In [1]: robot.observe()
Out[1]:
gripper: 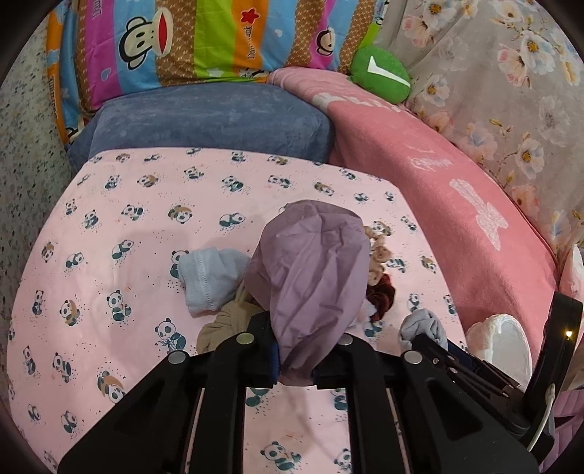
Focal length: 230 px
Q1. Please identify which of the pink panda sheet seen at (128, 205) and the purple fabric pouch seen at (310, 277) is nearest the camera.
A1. the purple fabric pouch

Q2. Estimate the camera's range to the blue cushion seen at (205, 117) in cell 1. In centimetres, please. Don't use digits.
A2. forty-five centimetres

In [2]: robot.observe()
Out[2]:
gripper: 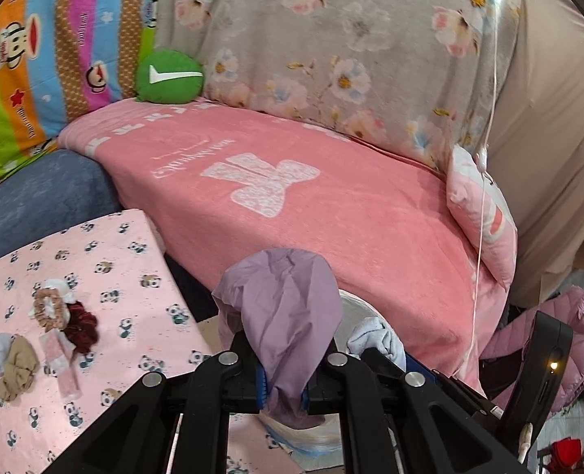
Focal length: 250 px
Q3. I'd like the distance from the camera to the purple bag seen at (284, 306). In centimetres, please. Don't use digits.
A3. ten centimetres

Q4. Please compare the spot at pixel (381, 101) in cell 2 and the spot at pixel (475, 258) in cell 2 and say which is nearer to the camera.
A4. the spot at pixel (475, 258) in cell 2

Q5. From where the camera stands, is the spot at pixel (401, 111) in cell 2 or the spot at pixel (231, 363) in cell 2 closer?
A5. the spot at pixel (231, 363) in cell 2

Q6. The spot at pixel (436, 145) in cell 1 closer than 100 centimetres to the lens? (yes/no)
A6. yes

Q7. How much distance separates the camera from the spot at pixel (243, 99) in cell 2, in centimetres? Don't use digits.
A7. one hundred two centimetres

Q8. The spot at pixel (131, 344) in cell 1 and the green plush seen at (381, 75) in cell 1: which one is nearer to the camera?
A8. the spot at pixel (131, 344) in cell 1

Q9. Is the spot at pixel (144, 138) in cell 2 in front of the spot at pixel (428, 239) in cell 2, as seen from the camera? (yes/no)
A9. no

